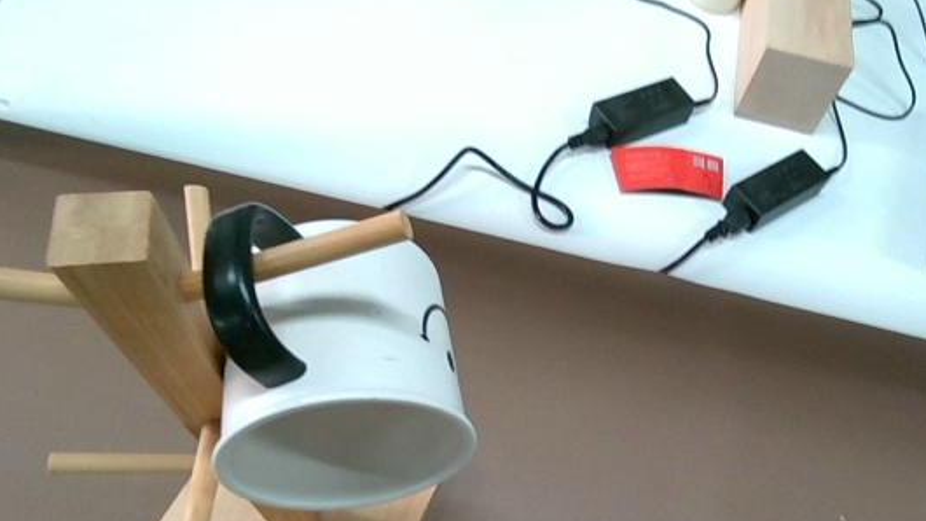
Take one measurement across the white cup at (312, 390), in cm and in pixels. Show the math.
Actual span ≈ 8.3 cm
Edges: (224, 411), (452, 358)
Span in pixels = √((452 − 224)² + (411 − 358)²) = 234 px
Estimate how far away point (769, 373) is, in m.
0.594
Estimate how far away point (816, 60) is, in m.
0.685
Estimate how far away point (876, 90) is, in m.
0.812
